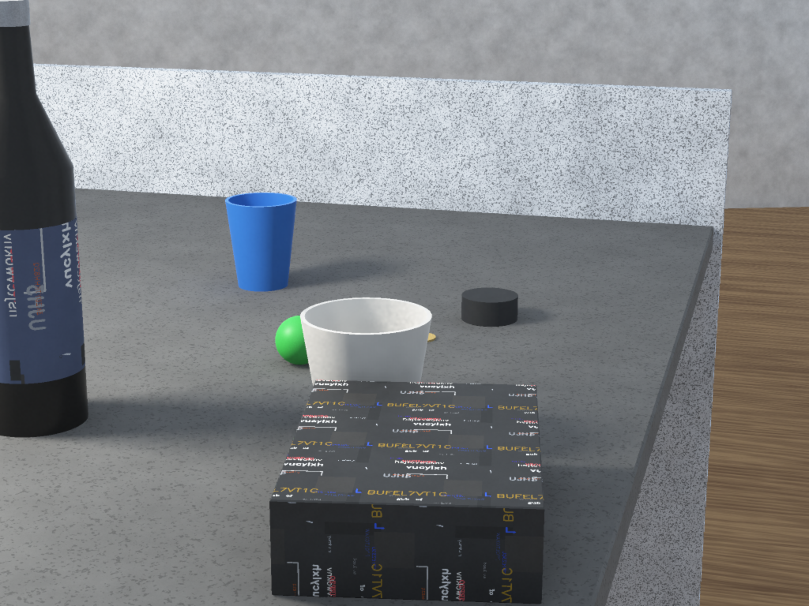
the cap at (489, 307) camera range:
129.6 cm
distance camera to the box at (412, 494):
79.9 cm
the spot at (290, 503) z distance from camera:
79.0 cm
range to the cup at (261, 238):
139.1 cm
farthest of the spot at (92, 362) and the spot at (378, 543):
the spot at (92, 362)
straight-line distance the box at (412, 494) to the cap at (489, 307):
51.2 cm
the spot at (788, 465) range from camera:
266.2 cm
